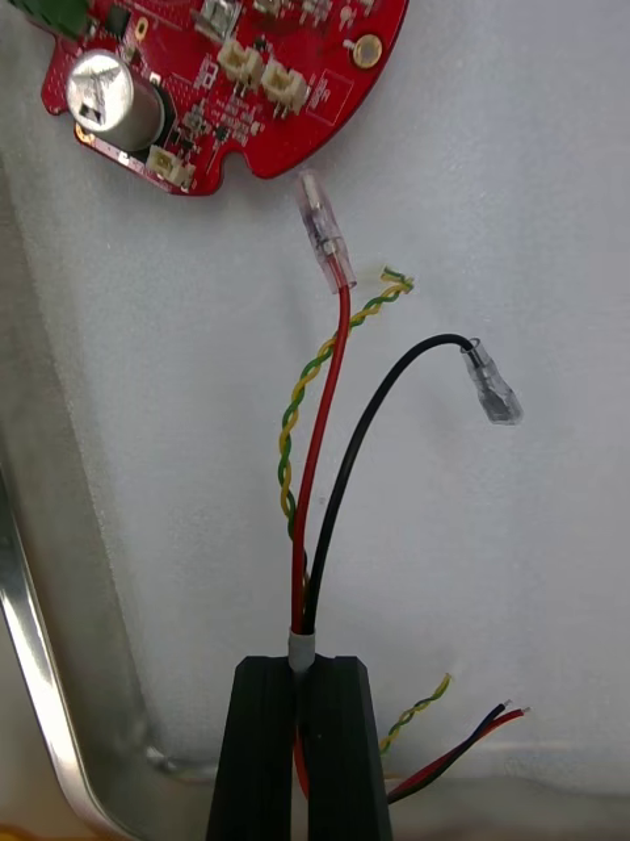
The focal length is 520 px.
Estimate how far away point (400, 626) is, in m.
0.17
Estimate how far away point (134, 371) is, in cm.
15.0
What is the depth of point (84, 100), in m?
0.11
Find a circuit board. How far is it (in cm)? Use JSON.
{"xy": [274, 86], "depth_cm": 11.2}
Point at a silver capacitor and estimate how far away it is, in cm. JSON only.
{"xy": [104, 95], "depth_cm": 10.7}
